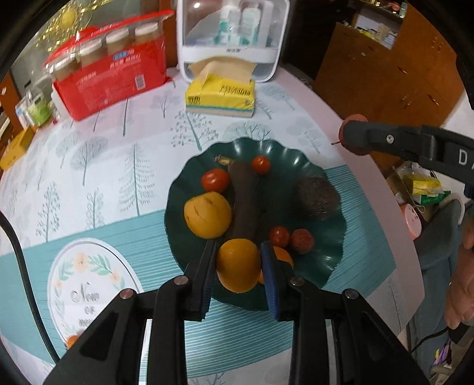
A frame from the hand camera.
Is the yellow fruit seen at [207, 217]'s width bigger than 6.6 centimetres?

No

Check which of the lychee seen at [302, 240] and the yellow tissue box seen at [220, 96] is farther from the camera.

The yellow tissue box

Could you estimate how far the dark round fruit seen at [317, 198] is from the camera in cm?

20.3 centimetres

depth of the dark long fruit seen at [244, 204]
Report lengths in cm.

20.8 centimetres

